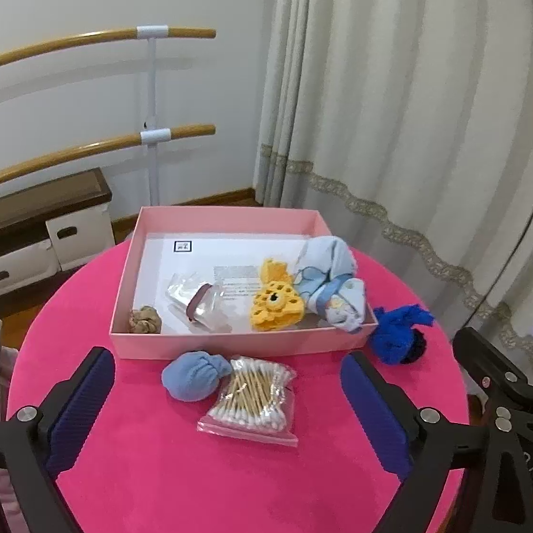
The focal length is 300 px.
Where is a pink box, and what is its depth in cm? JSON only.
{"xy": [234, 220], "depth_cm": 48.7}
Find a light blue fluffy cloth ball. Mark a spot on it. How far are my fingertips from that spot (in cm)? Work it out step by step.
Where the fingertips would meet: pixel (227, 355), depth ~ 13.1 cm
Light blue fluffy cloth ball: pixel (192, 377), depth ~ 28.5 cm
Forward = object depth - fingertip depth = 28.5 - 13.1 = 15.4 cm
Right of the fingertips ~ -3.6 cm
Down from the fingertips ~ 6.4 cm
Distance = sqrt(forward**2 + right**2 + down**2) = sqrt(15.4**2 + (-3.6)**2 + 6.4**2) = 17.1 cm
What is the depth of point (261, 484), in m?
0.240
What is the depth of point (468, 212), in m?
0.752
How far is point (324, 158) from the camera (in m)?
1.169
